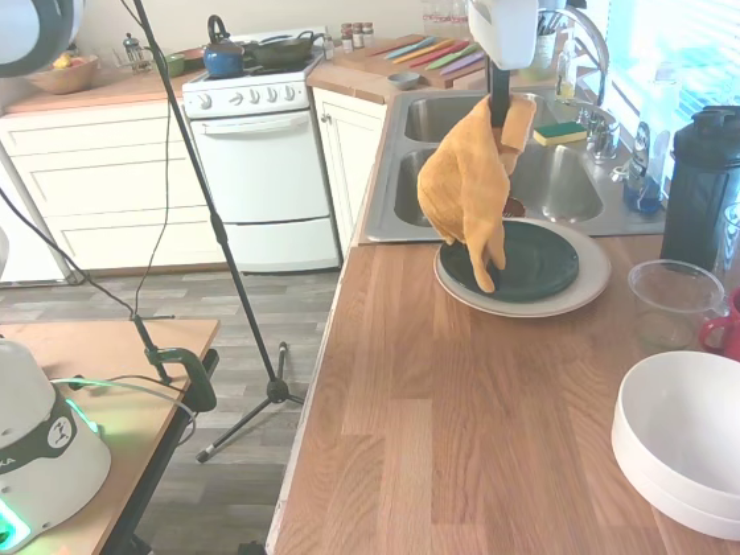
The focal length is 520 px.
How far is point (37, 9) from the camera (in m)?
0.369
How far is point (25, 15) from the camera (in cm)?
36.6
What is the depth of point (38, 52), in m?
0.384
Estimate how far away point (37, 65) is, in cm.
39.2
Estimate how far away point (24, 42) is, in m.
0.374
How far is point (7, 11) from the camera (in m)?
0.358
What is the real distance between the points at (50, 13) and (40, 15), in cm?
0.8
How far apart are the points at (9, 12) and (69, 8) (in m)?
0.046
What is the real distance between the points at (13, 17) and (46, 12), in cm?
2.2
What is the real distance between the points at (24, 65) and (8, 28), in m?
0.030
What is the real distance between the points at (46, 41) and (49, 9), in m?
0.023
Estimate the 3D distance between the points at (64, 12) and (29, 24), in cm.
2.9
